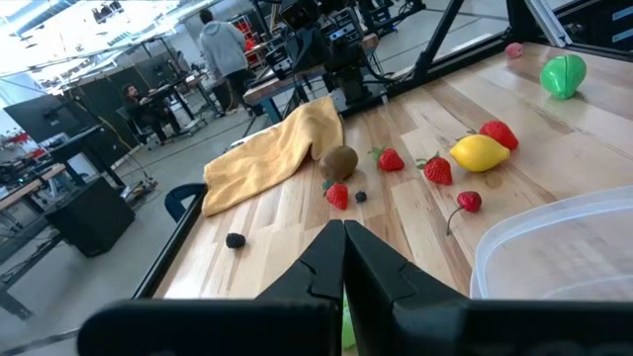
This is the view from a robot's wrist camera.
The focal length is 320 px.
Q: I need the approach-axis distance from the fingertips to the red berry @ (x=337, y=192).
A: Roughly 30.2 cm.
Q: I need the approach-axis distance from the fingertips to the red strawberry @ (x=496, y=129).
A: Roughly 28.3 cm.
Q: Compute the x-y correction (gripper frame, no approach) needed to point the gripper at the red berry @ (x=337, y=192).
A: Move the gripper 1.4 cm right and 10.6 cm down.
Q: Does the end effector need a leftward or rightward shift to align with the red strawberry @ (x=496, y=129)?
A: The answer is right.
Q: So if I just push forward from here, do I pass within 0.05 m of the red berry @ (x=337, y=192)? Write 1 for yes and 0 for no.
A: 0
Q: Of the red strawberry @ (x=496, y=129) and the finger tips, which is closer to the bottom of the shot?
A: The finger tips are nearer the bottom of the shot than the red strawberry @ (x=496, y=129).
